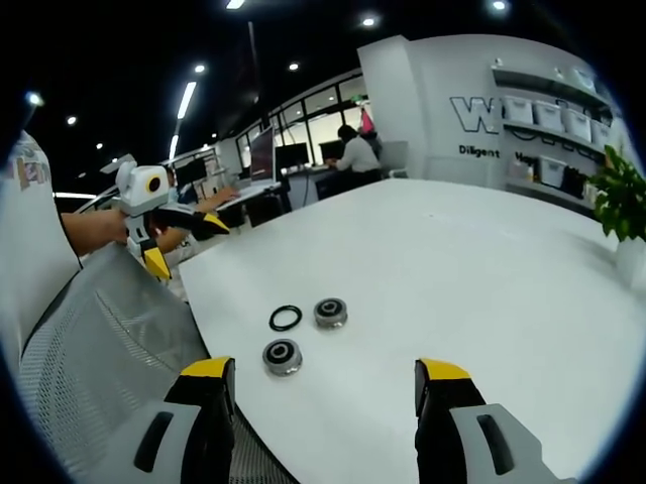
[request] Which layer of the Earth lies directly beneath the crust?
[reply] The mantle lies directly beneath the Earth's crust.
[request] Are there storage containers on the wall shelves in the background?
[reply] Yes, there are.
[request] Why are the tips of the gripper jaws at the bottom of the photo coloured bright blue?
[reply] They are yellow, not blue.
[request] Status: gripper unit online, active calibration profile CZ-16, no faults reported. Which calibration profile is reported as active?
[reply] The active calibration profile is CZ-16.
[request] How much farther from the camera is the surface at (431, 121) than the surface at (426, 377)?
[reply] 1.597 m.
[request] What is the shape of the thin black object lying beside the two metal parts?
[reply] A ring.
